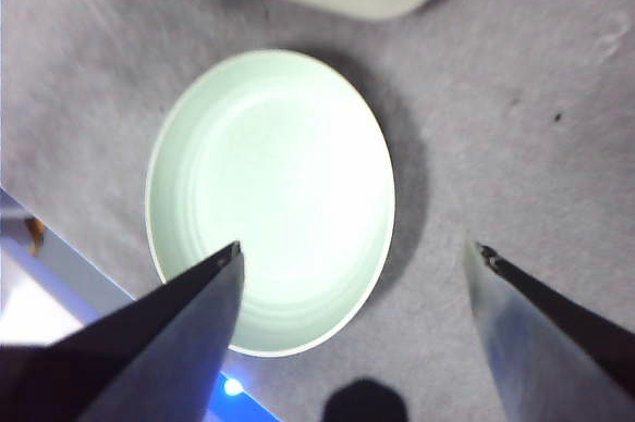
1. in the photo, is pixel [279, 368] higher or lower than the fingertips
lower
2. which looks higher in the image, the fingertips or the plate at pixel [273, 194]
the plate at pixel [273, 194]
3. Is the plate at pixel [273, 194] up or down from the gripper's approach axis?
down
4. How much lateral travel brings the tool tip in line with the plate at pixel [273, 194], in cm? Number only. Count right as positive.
-5.8
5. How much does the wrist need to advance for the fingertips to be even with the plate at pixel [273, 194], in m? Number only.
0.200
